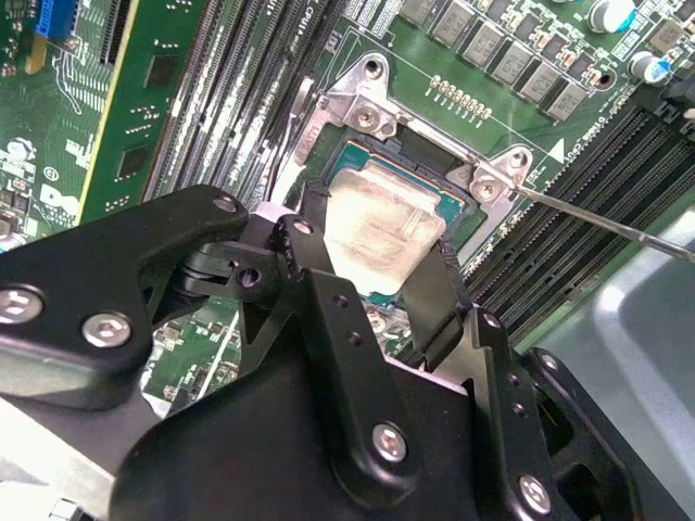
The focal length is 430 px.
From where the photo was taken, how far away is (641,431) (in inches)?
5.22

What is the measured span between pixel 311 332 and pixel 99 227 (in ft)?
0.139

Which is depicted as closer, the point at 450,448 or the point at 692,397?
the point at 450,448

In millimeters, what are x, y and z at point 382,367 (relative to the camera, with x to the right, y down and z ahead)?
(6, 19, 74)

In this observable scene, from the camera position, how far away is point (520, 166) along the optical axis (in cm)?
14.2

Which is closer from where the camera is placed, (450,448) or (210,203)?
(450,448)

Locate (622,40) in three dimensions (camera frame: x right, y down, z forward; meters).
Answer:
(0.079, -0.062, 0.122)

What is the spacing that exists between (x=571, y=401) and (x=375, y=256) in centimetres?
7.7

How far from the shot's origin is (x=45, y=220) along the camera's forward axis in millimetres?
165

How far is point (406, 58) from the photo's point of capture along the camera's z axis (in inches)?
5.00

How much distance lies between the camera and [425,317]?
0.134 m

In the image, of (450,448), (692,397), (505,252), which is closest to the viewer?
(450,448)

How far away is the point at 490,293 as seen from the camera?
0.171m

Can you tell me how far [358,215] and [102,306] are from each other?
0.096 metres

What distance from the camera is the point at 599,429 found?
3.71 inches

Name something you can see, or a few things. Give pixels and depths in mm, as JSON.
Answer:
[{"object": "cpu", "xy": [380, 223], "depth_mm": 148}, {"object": "thin lever rod", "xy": [608, 225], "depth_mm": 149}]

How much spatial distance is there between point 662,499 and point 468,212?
0.094 meters

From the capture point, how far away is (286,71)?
0.130 metres
